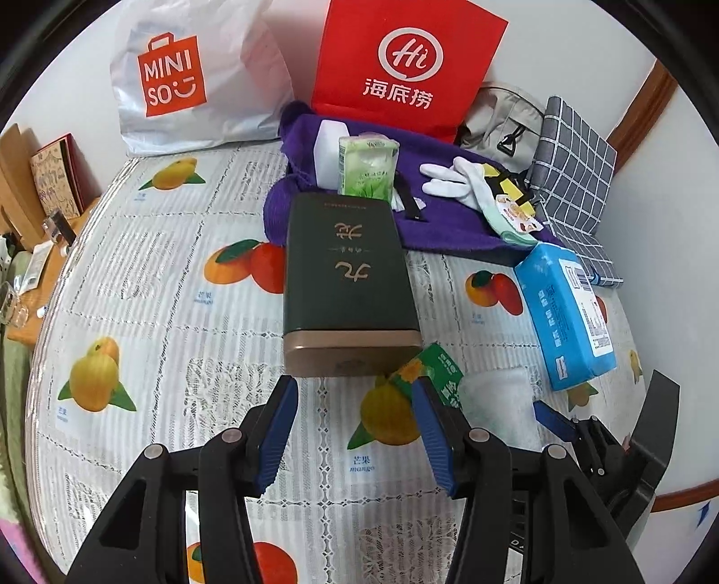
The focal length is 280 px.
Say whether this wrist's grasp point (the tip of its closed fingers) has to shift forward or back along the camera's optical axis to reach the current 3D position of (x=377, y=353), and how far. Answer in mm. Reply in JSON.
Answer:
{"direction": "forward", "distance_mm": 26}

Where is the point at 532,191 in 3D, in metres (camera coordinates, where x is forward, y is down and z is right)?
(0.314, -0.176, 0.260)

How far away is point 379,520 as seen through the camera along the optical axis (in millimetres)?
152

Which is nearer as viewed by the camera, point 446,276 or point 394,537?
point 394,537

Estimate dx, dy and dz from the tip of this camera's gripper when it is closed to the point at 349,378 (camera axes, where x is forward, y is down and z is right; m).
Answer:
(0.068, 0.014, -0.003)

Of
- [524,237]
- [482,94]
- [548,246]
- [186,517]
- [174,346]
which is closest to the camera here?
[186,517]

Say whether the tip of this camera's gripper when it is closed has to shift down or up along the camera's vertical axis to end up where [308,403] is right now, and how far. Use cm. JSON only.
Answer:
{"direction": "down", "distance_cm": 2.9}

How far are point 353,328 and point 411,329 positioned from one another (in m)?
0.034

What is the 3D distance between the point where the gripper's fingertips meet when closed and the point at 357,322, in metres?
0.035

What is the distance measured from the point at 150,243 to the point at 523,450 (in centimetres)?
30.8

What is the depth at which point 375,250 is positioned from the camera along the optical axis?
0.573ft

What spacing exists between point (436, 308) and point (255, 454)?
0.208m

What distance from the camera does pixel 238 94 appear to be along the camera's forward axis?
8.41 inches

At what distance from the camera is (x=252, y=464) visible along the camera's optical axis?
68mm

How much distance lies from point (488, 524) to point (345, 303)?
12.7 centimetres

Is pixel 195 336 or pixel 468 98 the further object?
pixel 468 98

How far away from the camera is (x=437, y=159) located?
1.184 feet

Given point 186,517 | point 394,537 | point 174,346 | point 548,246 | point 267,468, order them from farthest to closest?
point 548,246 → point 174,346 → point 394,537 → point 186,517 → point 267,468

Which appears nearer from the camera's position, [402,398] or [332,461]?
[332,461]

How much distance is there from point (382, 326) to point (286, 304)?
0.178ft

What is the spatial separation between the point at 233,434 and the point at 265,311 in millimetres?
140

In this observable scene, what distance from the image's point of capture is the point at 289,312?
147 mm

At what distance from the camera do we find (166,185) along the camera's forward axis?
9.45 inches

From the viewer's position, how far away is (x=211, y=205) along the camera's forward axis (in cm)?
24.1

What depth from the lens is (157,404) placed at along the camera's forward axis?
153mm

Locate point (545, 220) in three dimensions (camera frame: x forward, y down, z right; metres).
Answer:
(0.329, -0.140, 0.290)

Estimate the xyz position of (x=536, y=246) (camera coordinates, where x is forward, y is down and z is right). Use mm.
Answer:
(252, -73, 201)
